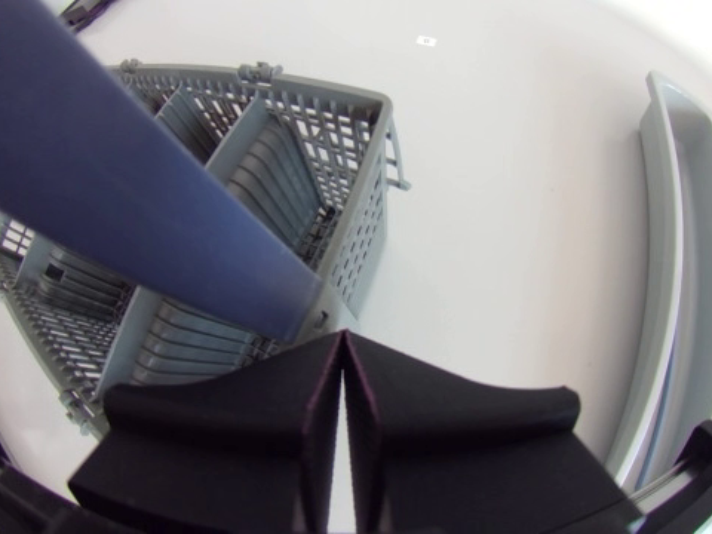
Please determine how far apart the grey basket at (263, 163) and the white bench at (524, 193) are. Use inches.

~6.9 in

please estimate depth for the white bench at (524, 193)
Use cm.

~21.3 cm

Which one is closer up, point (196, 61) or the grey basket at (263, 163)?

the grey basket at (263, 163)

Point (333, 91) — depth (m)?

~0.120 m

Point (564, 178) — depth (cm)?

~21.3 cm

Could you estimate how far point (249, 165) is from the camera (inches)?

~5.5 in

